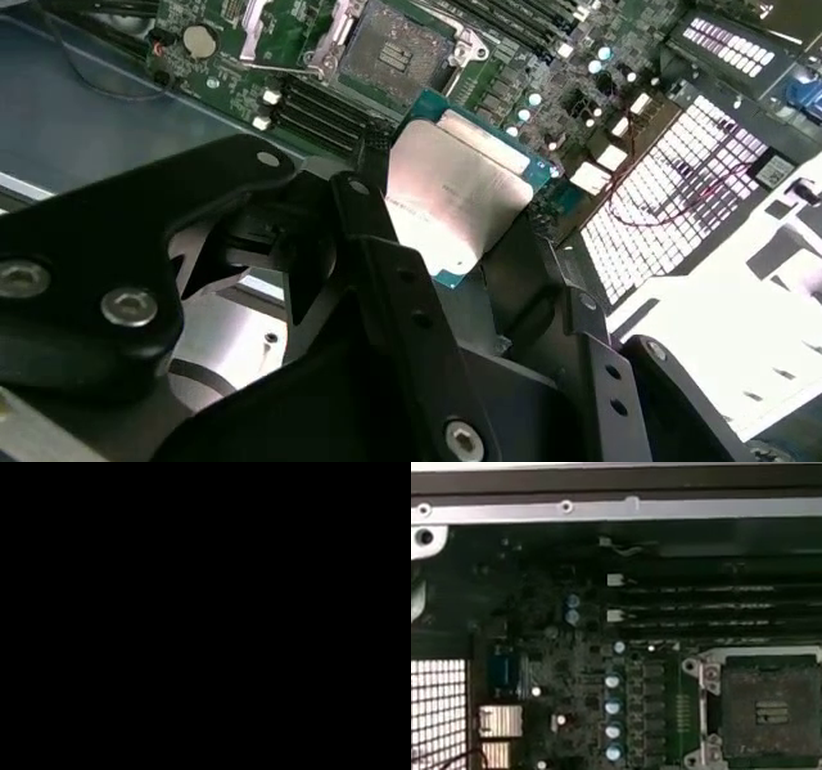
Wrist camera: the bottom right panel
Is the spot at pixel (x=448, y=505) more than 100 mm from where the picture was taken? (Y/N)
Y
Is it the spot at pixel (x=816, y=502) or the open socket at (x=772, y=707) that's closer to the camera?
The spot at pixel (x=816, y=502) is in front.
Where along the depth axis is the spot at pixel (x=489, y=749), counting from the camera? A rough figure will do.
Around 34 cm.
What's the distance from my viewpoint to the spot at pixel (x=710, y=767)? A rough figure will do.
Estimated at 35 cm.
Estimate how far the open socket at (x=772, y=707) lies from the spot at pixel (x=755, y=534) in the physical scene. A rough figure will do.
The distance is about 10 cm.
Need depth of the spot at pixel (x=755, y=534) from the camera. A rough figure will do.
I'd say 31 cm.
